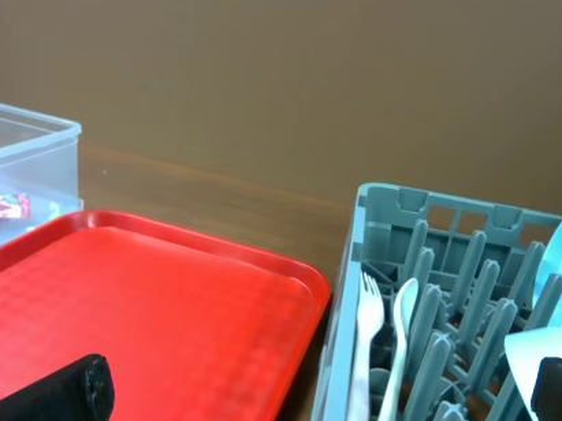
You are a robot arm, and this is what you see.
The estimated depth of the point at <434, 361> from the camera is 24.8 centimeters.
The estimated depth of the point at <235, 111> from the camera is 63.3 centimeters.
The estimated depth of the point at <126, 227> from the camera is 50.3 centimeters.
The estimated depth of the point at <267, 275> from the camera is 44.7 centimeters.
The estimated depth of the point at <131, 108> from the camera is 69.1 centimeters.
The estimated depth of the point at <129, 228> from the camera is 50.2 centimeters.
